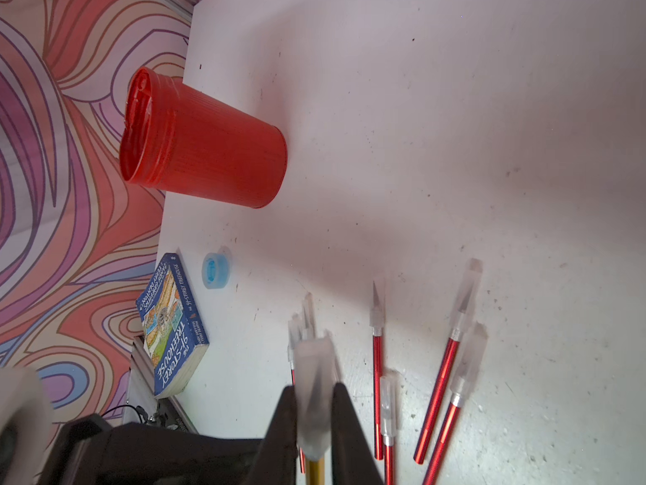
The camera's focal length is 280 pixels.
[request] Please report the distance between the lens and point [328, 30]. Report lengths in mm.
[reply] ~321 mm
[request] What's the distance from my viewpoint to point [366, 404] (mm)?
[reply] ~255 mm
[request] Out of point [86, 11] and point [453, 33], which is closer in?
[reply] Point [453, 33]
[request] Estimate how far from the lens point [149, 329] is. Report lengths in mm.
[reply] ~523 mm
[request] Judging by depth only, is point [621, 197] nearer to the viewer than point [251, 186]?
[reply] Yes
